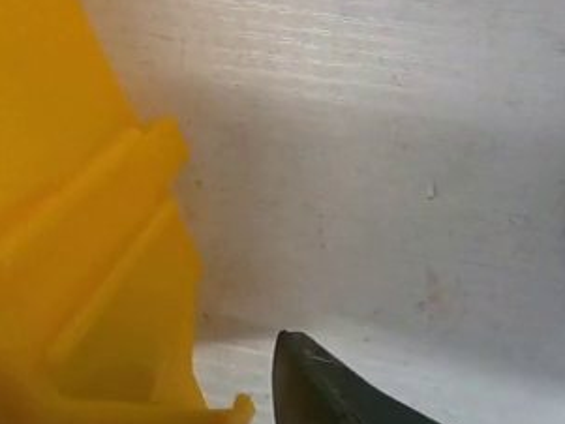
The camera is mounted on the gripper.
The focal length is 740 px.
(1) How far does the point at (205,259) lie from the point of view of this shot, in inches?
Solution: I'd say 6.5 inches.
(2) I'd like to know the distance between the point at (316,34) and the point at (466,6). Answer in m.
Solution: approx 0.026 meters
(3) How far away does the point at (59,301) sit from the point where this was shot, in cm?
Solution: 10.1 centimeters or so.
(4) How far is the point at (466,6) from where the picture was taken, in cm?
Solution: Estimated at 13.3 centimeters.
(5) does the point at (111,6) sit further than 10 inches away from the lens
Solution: no
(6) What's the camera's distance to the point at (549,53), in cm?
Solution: 13.4 centimeters, roughly.
